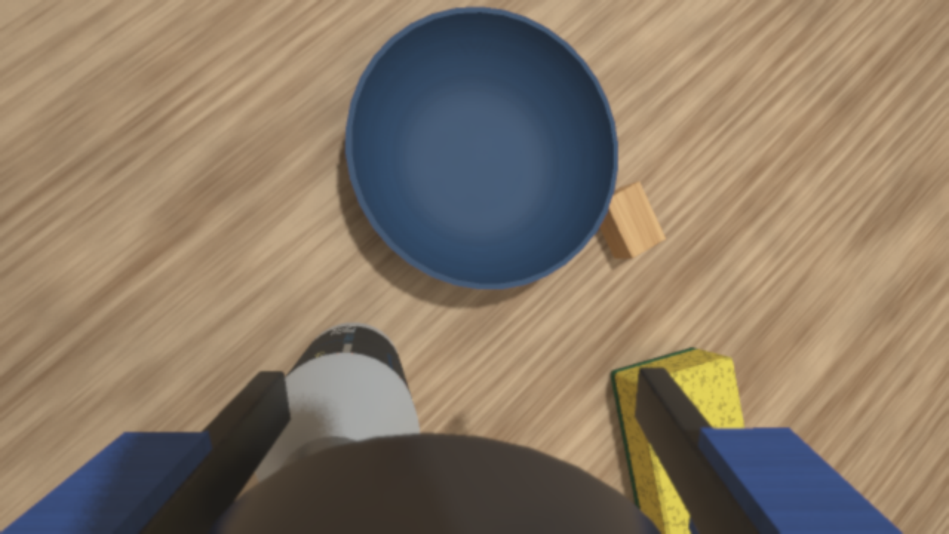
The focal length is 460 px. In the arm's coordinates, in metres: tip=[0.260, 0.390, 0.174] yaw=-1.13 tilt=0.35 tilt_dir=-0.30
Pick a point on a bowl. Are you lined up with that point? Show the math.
Bowl: pixel (482, 147)
Spot straight below the gripper: (413, 326)
Offset right in the image ≈ 0.042 m
Offset up in the image ≈ 0.107 m
Image right, in the arm's axes = (cos(yaw), sin(yaw)) = (cos(-1.13), sin(-1.13)) = (0.427, -0.904)
Image up, in the arm's axes = (-sin(yaw), cos(yaw)) = (0.904, 0.427)
Move = offset right × image right + offset up × image up = 0.042 × (0.427, -0.904) + 0.107 × (0.904, 0.427) = (0.115, 0.008) m
New position = tip + move = (0.260, 0.390) + (0.115, 0.008) = (0.375, 0.398) m
Length of the move = √(0.115² + 0.008²) = 0.115 m
Lined up (within 0.02 m)? 0.115 ≥ 0.02, so no
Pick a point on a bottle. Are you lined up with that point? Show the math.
Bottle: pixel (343, 395)
Spot straight below the gripper: (413, 326)
Offset right in the image ≈ -0.034 m
Offset up in the image ≈ -0.004 m
Image right, in the arm's axes = (cos(yaw), sin(yaw)) = (cos(-1.13), sin(-1.13)) = (0.427, -0.904)
Image up, in the arm's axes = (-sin(yaw), cos(yaw)) = (0.904, 0.427)
Move = offset right × image right + offset up × image up = -0.034 × (0.427, -0.904) + (-0.004) × (0.904, 0.427) = (-0.018, 0.029) m
New position = tip + move = (0.260, 0.390) + (-0.018, 0.029) = (0.242, 0.419) m
Length of the move = √((-0.018)² + 0.029²) = 0.034 m
Lined up (within 0.02 m)? 0.034 ≥ 0.02, so no
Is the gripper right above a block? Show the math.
Block: pixel (630, 223)
Spot straight below the gripper: (413, 326)
Offset right in the image ≈ 0.131 m
Offset up in the image ≈ 0.061 m
Image right, in the arm's axes = (cos(yaw), sin(yaw)) = (cos(-1.13), sin(-1.13)) = (0.427, -0.904)
Image up, in the arm's axes = (-sin(yaw), cos(yaw)) = (0.904, 0.427)
Move = offset right × image right + offset up × image up = 0.131 × (0.427, -0.904) + 0.061 × (0.904, 0.427) = (0.111, -0.092) m
New position = tip + move = (0.260, 0.390) + (0.111, -0.092) = (0.371, 0.298) m
Length of the move = √(0.111² + (-0.092)²) = 0.144 m
Lined up (within 0.02 m)? 0.144 ≥ 0.02, so no
